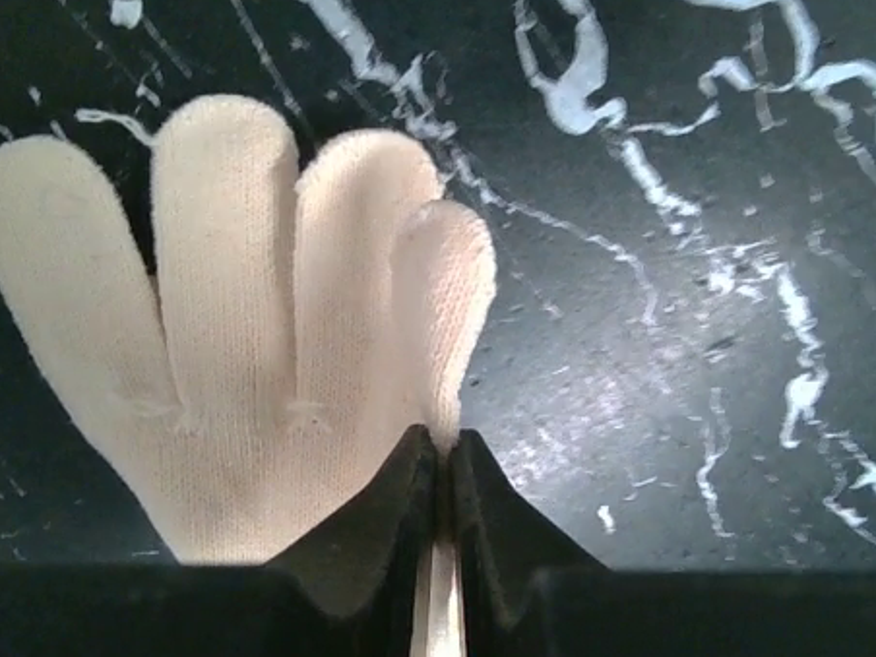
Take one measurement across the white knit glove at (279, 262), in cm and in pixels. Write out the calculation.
Actual size: about 9.7 cm
Opposite edges: (59, 398), (433, 169)
Size in the image = sqrt((433 - 59)^2 + (398 - 169)^2) = 439 px
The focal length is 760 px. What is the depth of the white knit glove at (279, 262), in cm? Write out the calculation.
Distance from the camera = focal length * actual size / size in the image = 760 * 9.7 / 439 = 16.8 cm
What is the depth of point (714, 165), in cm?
18.7
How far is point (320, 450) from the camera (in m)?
0.166
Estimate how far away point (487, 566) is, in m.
0.081
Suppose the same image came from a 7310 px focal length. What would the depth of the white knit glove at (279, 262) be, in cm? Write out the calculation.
Distance from the camera = focal length * actual size / size in the image = 7310 * 9.7 / 439 = 161.5 cm
